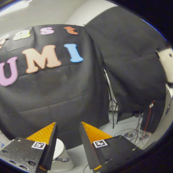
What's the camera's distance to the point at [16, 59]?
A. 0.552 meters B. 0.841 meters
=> A.
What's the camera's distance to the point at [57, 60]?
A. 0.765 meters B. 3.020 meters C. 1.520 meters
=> A.
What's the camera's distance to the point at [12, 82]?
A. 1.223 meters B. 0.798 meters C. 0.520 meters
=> C.
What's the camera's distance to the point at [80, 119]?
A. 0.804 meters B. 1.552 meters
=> A.
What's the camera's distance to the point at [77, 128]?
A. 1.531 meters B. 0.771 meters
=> B.
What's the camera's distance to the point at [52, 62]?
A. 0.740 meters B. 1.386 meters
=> A.
